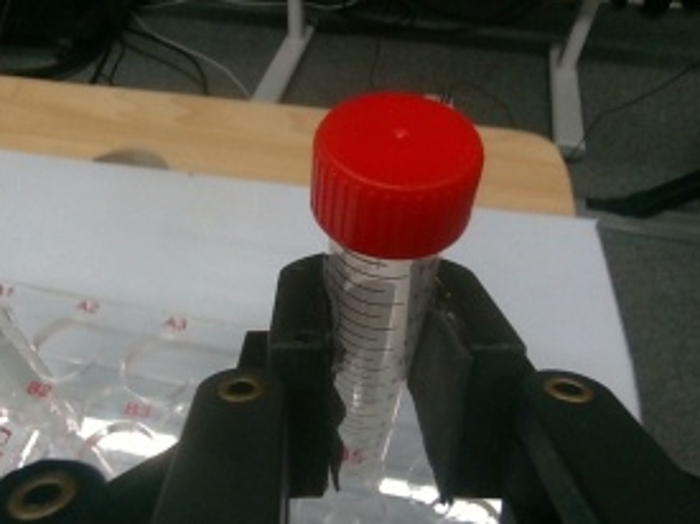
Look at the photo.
(1) What is the depth value of the spot at (589,128)?
A: 9 feet
B: 2 feet
C: 18 feet
D: 5 feet
Solution: D
(2) What's the distance from my viewpoint to the spot at (612,123)?
A: 2 feet
B: 5 feet
C: 9 feet
D: 18 feet
Solution: B
(3) Is it the spot at (184,75) or the spot at (281,202) that's farther from the camera?
A: the spot at (184,75)
B: the spot at (281,202)
Solution: A
(4) How much distance separates the camera from the spot at (571,36)?
A: 7 feet
B: 5 feet
Solution: B
